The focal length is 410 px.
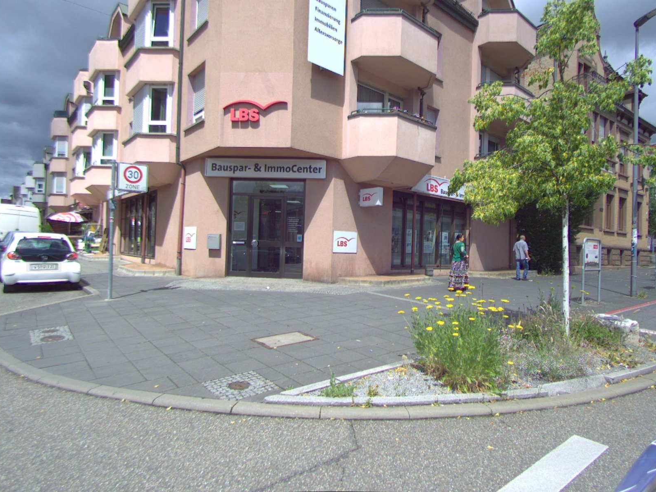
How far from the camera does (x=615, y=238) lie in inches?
927

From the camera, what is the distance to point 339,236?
12.2 metres

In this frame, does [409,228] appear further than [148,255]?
No

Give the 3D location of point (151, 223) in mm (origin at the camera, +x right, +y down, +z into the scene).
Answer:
(-7456, -925, 17356)

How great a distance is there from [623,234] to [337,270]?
21.4m

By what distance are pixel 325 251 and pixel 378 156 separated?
120 inches

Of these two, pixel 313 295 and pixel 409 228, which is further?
pixel 409 228

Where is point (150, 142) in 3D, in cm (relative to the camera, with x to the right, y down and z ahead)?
(-581, -327, 1345)

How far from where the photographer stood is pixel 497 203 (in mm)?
4565

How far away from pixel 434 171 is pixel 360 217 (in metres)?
3.96

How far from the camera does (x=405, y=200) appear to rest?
14.5 metres

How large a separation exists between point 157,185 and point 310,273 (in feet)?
24.6

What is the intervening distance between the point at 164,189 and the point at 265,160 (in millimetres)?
5058

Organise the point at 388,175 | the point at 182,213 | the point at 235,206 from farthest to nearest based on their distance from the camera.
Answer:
the point at 235,206, the point at 182,213, the point at 388,175

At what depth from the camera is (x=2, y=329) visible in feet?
21.2

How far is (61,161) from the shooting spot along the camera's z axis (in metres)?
32.3

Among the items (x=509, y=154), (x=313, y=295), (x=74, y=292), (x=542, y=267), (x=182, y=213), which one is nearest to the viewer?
(x=509, y=154)

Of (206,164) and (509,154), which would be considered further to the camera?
(206,164)

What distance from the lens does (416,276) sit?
12.9m

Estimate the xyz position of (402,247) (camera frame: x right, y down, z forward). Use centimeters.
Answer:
(270, 7, 1473)

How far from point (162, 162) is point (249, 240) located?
3.85 meters

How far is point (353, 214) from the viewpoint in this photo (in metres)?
12.5

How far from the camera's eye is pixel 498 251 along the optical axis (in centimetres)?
1823
